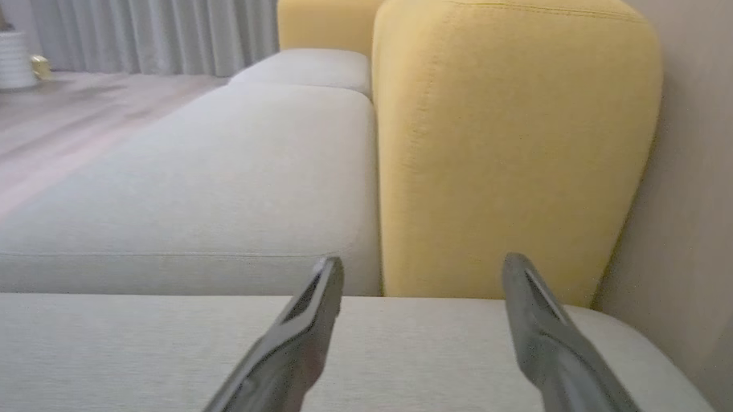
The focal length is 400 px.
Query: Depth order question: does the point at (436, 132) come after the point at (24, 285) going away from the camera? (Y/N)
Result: N
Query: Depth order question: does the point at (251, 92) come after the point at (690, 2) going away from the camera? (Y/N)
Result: Y
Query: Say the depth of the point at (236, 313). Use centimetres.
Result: 39.7
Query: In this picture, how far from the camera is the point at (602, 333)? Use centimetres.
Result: 37.5
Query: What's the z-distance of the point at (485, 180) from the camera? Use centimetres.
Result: 43.1
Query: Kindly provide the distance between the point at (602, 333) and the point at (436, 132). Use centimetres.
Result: 27.4
